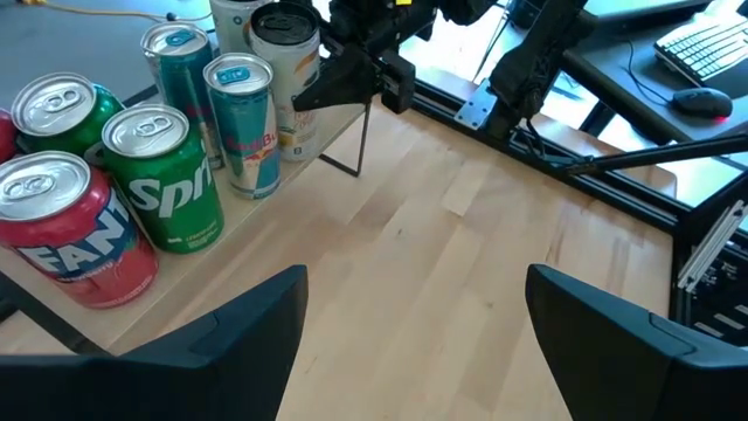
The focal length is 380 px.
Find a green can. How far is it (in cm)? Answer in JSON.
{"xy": [157, 163], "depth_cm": 25.6}
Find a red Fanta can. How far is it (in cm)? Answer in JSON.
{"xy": [68, 227], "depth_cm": 22.2}
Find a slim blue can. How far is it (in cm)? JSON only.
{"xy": [237, 74], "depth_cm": 29.6}
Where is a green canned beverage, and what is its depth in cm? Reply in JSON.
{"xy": [175, 42], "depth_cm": 31.2}
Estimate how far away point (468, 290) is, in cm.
53.1
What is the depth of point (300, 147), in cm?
41.9
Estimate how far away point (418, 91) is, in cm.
78.3
